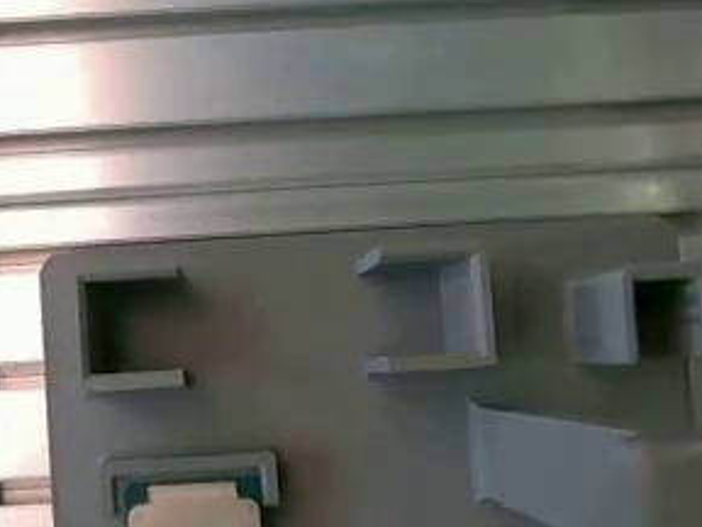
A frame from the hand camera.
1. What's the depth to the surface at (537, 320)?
0.342 m.
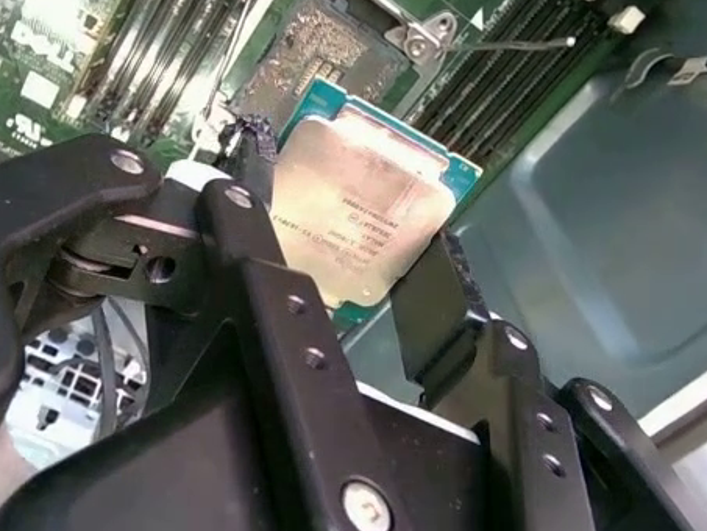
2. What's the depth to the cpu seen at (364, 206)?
0.148 m.
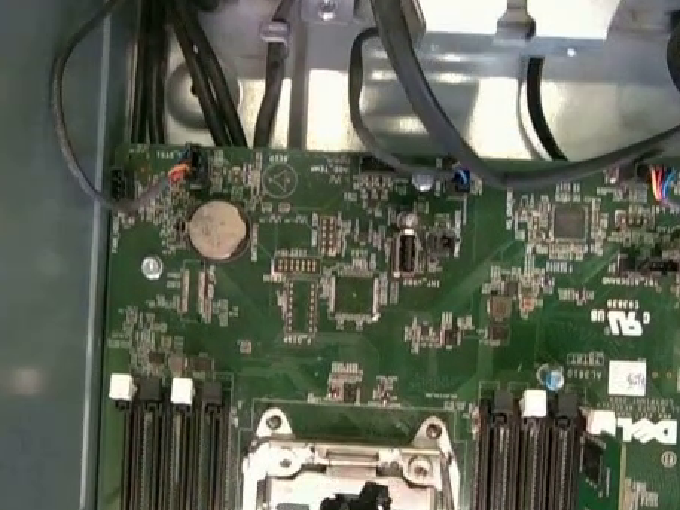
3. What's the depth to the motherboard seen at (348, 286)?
0.211 m.
